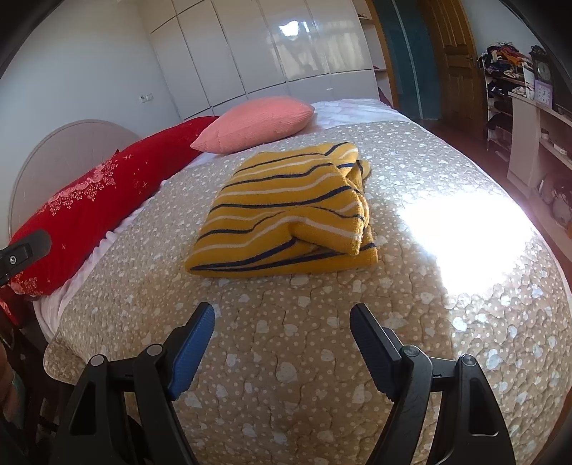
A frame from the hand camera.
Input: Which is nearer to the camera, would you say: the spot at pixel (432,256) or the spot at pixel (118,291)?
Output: I'd say the spot at pixel (432,256).
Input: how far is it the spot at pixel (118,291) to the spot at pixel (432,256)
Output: Best guess: 43.7 cm.
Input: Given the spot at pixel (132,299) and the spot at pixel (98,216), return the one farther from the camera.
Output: The spot at pixel (98,216) is deeper.
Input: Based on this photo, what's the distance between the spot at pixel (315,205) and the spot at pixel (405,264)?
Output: It's about 10.8 cm.
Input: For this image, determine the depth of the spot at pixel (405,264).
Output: Estimated at 18.1 cm.
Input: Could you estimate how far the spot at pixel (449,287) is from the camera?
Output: About 14.8 cm.
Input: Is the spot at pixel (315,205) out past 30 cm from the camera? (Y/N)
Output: N
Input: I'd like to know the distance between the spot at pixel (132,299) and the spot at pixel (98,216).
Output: Best guess: 43.0 cm.
